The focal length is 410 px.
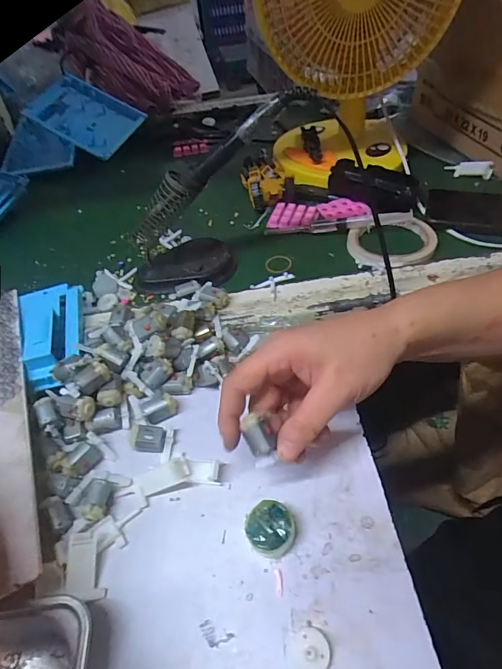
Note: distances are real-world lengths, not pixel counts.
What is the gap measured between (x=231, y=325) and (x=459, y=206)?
358 millimetres

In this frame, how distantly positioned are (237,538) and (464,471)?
0.539 metres

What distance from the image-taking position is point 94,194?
0.614 meters

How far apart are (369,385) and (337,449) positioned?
0.084m

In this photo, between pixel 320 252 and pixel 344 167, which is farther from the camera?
pixel 344 167

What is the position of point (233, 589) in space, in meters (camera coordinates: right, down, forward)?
(-0.012, 0.169, 0.270)

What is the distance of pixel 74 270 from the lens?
1.628 feet

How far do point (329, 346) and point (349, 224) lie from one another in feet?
0.887

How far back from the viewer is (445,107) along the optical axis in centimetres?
58.7

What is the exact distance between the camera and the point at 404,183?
52.7cm

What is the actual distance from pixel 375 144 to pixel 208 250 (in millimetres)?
319

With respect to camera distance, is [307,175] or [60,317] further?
[307,175]

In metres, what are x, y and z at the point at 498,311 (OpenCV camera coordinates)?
(0.175, -0.016, 0.288)

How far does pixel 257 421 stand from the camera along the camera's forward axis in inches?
10.58

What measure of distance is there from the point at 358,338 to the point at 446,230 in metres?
0.297

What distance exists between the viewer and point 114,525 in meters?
0.299

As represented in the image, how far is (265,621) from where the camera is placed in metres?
0.257

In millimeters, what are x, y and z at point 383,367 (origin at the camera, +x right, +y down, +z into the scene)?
(86, 21, 266)

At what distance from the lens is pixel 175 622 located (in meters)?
0.261

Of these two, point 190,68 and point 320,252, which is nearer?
point 320,252

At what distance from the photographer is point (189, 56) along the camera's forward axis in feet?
3.446

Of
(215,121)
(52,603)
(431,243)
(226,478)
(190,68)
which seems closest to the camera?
(52,603)

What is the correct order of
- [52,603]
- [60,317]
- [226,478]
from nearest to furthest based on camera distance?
[52,603] < [226,478] < [60,317]
